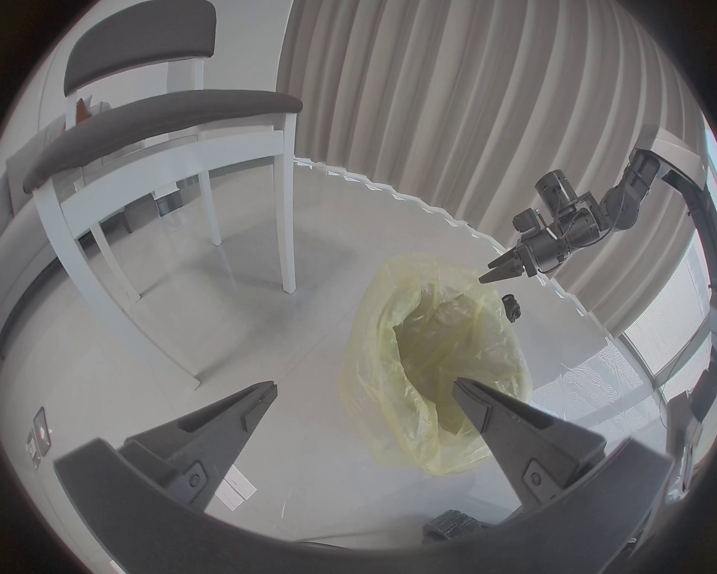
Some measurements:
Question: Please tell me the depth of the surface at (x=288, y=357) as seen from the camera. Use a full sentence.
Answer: The z-distance from the camera to the surface at (x=288, y=357) is 41.1 cm.

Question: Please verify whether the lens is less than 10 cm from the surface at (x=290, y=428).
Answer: no

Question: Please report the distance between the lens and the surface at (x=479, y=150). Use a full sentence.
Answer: In this image, the depth of the surface at (x=479, y=150) is roughly 85.2 cm.

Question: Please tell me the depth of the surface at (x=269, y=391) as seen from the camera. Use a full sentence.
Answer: Along the camera's viewing axis, the surface at (x=269, y=391) is 8.6 cm out.

